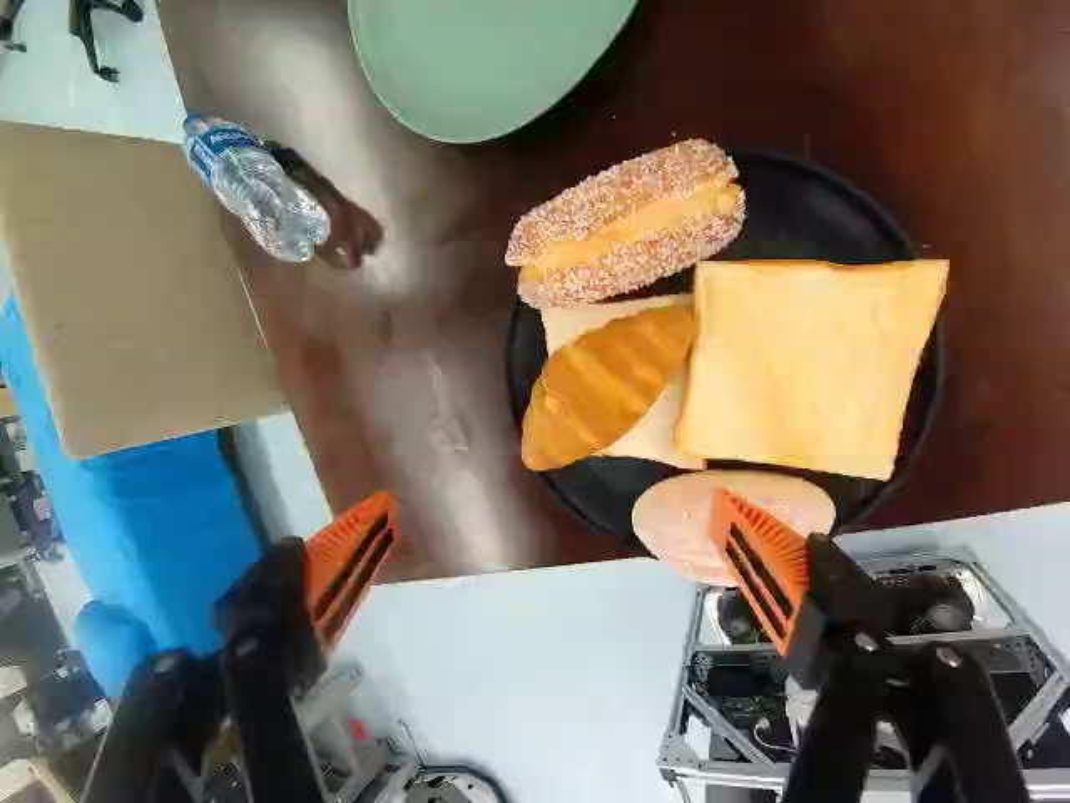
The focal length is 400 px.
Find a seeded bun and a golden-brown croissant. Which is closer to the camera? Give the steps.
Seeded bun: pixel (629, 226), depth ≈ 19.9 cm
Golden-brown croissant: pixel (612, 383), depth ≈ 22.3 cm
Compare the depths: 19.9 < 22.3
Closer: seeded bun
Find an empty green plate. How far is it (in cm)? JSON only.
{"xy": [484, 66], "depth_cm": 27.5}
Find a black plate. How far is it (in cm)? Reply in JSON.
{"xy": [923, 393], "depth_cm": 20.0}
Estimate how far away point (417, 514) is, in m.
0.395
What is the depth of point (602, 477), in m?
0.293
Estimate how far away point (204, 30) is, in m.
0.393
